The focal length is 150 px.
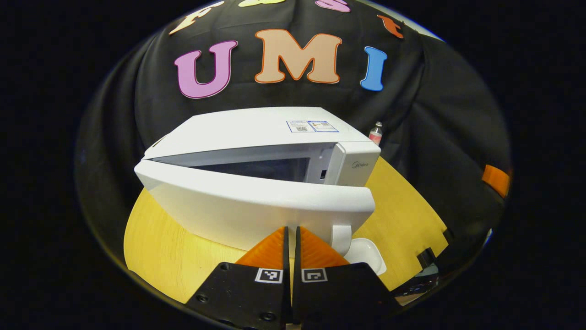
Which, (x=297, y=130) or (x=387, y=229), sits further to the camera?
(x=387, y=229)

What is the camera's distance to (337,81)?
22.20 inches

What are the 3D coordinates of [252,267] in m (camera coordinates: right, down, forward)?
(-0.026, 0.071, 0.068)

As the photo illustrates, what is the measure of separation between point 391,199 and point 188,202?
569mm

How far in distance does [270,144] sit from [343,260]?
0.582ft

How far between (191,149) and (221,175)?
0.287 ft

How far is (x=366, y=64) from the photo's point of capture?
504 millimetres

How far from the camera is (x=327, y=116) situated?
334mm

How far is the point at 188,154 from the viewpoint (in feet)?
0.559

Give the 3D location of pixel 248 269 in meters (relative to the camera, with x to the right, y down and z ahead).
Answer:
(-0.027, 0.072, 0.065)

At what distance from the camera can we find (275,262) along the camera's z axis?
8.1cm

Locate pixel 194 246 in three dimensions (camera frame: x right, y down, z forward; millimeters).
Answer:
(-251, 231, 253)

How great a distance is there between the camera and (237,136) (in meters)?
0.215

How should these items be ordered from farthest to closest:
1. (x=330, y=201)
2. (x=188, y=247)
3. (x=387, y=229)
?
(x=387, y=229) → (x=188, y=247) → (x=330, y=201)

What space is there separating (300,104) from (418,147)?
0.867 metres

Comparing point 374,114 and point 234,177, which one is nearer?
point 234,177

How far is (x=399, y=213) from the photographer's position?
0.369 metres

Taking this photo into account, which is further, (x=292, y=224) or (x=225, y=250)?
(x=225, y=250)

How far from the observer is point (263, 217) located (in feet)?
0.477

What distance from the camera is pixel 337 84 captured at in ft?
1.884

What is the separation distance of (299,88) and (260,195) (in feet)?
1.998

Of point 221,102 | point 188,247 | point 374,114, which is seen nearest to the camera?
point 188,247
